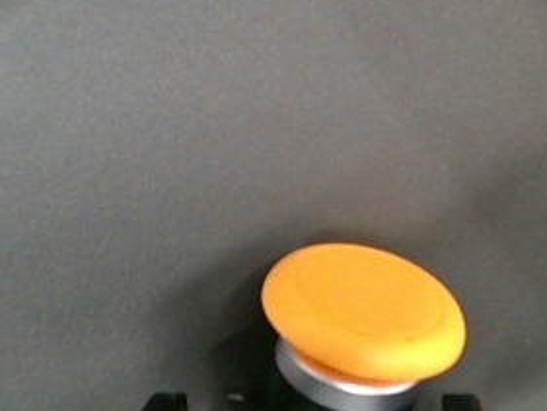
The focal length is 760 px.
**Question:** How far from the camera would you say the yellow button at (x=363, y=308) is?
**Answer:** The distance between the camera and the yellow button at (x=363, y=308) comes out to 13.9 centimetres.

